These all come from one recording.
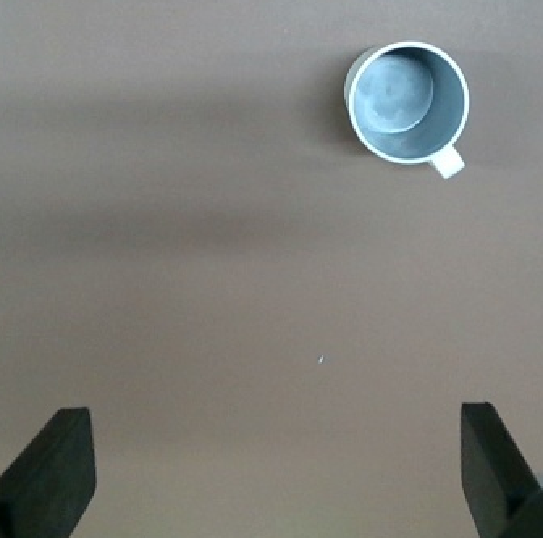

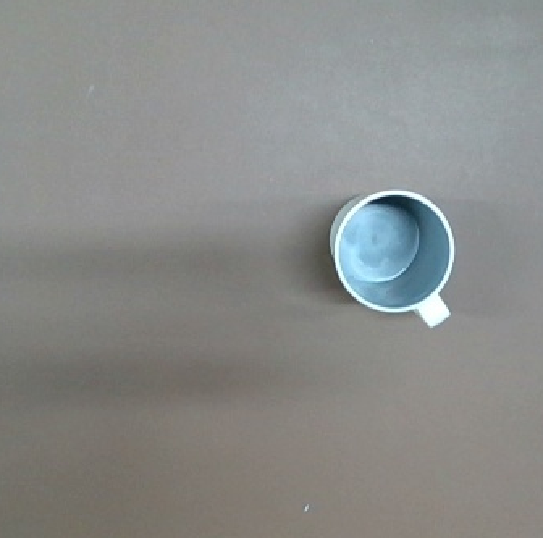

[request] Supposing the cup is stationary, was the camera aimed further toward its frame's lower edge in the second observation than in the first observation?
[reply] no
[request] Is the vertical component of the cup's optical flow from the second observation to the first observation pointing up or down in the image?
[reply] up
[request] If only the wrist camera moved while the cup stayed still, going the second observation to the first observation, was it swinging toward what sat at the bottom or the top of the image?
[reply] the bottom
